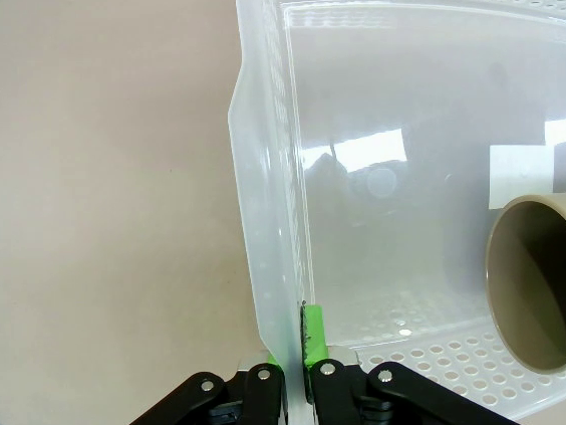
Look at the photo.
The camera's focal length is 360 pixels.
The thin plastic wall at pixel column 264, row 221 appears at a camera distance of 10.0 cm.
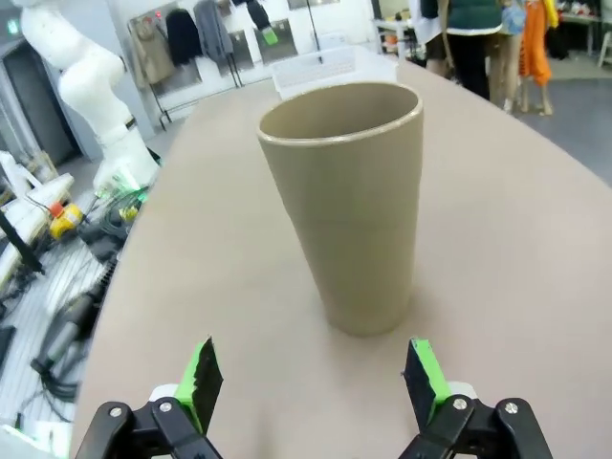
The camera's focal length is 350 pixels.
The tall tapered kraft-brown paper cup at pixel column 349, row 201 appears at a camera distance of 15.4 cm.
